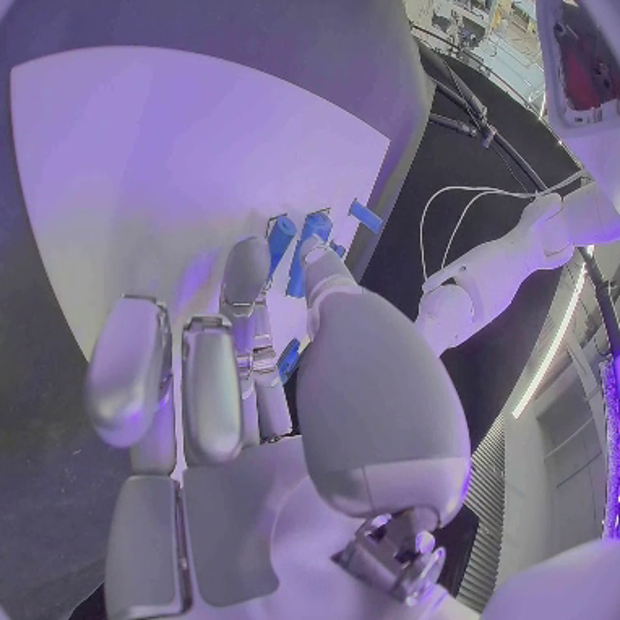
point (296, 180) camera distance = 5.9 inches.
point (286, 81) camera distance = 3.8 inches.
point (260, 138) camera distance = 4.1 inches.
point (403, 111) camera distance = 11.3 inches.
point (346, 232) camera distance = 12.5 inches.
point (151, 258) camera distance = 3.3 inches.
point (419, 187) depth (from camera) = 25.0 inches.
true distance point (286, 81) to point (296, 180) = 2.3 inches.
